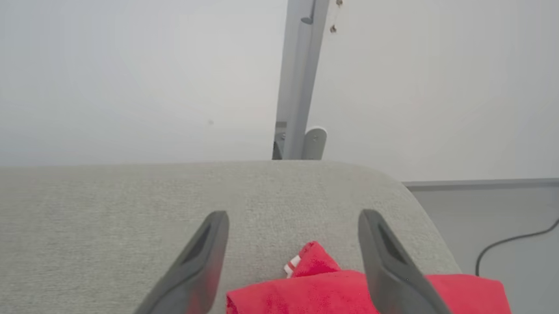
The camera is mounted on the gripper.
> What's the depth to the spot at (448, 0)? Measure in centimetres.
Roughly 53.2 cm from the viewpoint.
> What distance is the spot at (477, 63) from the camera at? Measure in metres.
Somewhere near 0.629 m.
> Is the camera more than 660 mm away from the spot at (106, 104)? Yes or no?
No
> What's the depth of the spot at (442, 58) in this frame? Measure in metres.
Approximately 0.602 m.
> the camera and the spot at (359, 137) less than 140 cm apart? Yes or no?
Yes
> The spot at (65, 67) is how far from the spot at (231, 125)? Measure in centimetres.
I get 23.2 cm.
